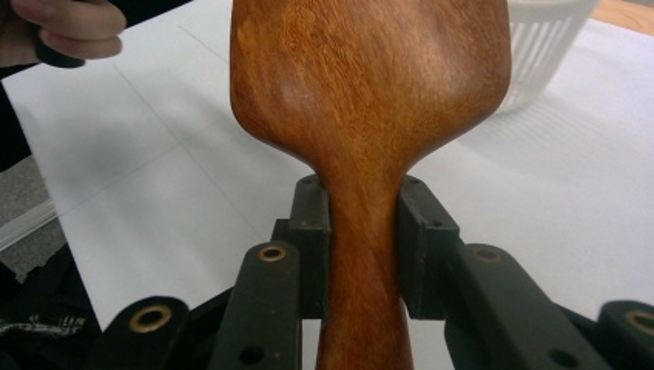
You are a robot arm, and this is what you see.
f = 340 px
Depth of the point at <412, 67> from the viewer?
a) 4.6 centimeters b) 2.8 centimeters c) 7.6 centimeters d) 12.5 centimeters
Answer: c
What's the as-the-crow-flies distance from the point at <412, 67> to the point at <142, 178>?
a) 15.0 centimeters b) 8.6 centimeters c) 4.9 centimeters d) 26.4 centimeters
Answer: d
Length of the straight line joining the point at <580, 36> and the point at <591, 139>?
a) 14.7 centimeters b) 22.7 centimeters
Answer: a
